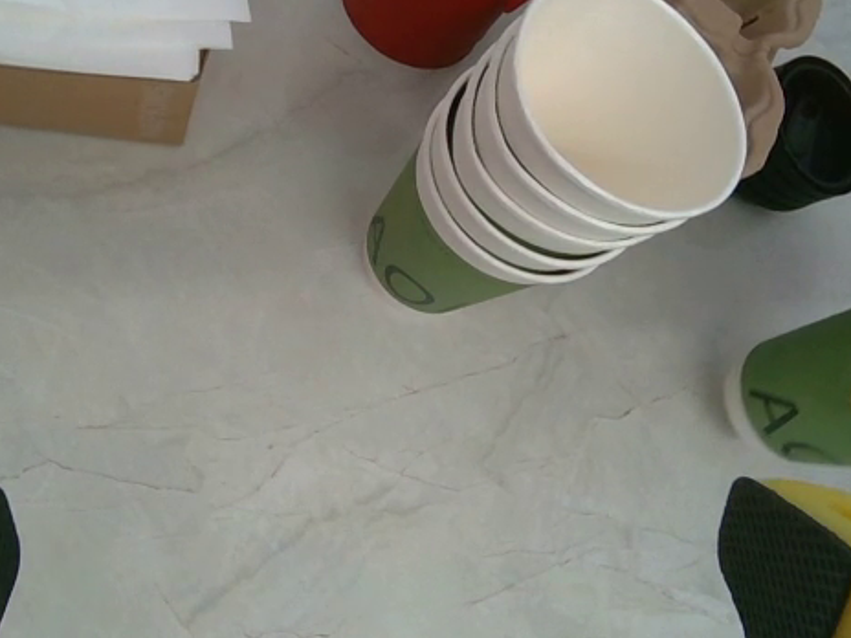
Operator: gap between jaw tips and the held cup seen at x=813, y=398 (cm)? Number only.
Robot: 32.6
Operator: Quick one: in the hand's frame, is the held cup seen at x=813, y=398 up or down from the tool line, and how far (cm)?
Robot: down 13.9
